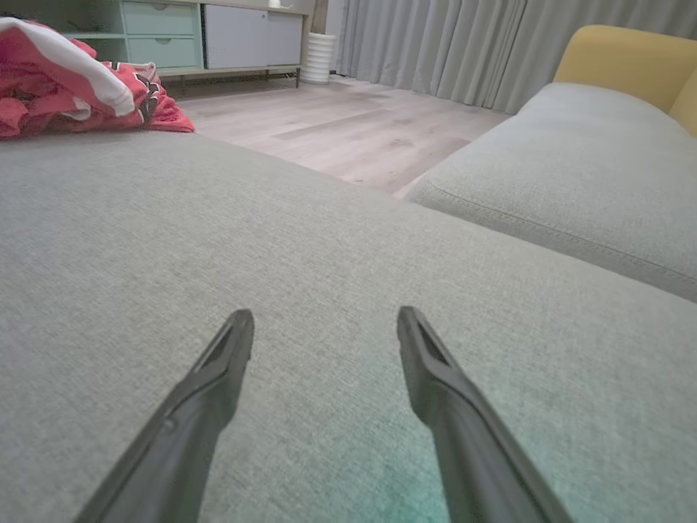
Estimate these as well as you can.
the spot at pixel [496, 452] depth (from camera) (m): 0.06
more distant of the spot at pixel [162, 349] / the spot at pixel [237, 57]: spot at pixel [237, 57]
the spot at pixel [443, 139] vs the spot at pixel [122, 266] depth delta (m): 1.96
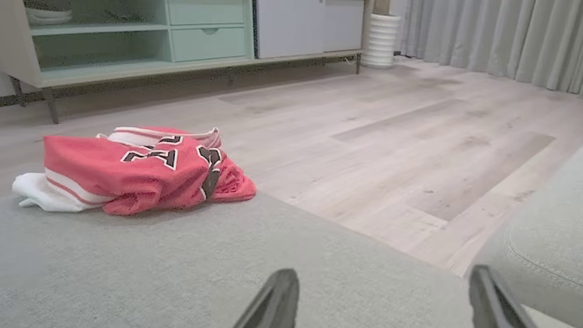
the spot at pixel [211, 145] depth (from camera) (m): 0.53
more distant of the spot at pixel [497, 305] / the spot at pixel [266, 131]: spot at pixel [266, 131]
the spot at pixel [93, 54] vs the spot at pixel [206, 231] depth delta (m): 1.79
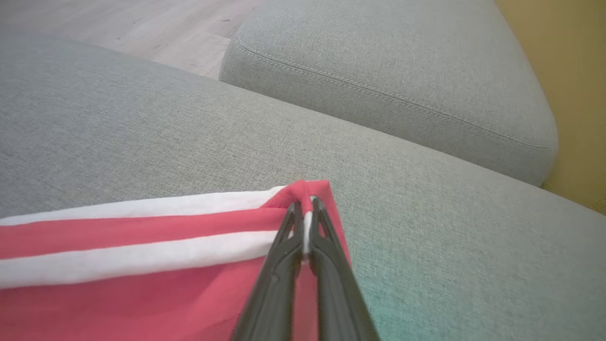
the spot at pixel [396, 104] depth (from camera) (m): 0.32
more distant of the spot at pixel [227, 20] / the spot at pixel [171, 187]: spot at pixel [227, 20]
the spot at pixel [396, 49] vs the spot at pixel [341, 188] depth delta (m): 0.17
